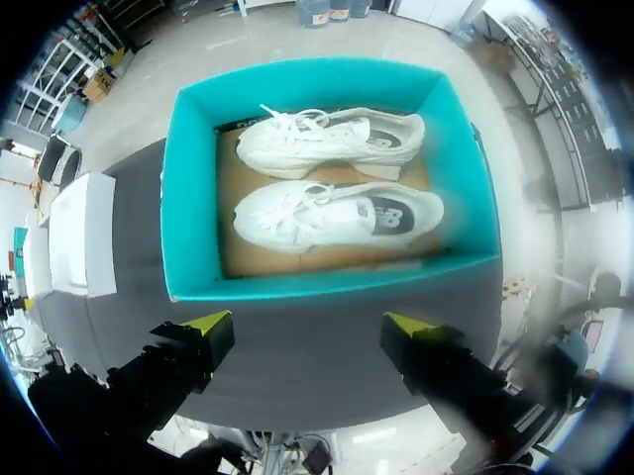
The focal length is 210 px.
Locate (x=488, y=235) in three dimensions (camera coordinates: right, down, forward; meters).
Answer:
(0.240, -0.007, 0.205)

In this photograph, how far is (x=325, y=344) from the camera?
1.117 feet

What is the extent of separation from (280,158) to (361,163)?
127mm

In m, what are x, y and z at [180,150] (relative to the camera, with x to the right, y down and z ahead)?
(-0.172, -0.119, 0.222)

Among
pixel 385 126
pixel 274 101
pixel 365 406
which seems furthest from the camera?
pixel 365 406

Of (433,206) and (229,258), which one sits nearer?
(433,206)

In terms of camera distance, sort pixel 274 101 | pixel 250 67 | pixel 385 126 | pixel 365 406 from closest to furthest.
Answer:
pixel 250 67 → pixel 385 126 → pixel 274 101 → pixel 365 406

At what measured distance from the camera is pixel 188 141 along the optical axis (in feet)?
0.789

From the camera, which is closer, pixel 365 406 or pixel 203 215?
pixel 203 215

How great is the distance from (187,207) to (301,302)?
0.233 meters

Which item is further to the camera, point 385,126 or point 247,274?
point 247,274

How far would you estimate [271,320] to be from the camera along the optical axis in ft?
1.126

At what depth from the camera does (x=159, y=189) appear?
353 mm

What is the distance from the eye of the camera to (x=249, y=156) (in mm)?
292

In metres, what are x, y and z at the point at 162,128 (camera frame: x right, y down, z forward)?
(-0.354, -0.270, 0.356)

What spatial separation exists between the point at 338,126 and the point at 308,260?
21.1 cm

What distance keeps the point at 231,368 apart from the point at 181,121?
0.442 m

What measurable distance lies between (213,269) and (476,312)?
0.538m

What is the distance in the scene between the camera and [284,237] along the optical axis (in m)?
0.272

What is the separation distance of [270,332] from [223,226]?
20.6cm

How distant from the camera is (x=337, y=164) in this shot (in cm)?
33.8

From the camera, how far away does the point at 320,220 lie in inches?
9.96

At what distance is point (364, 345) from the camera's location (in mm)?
339
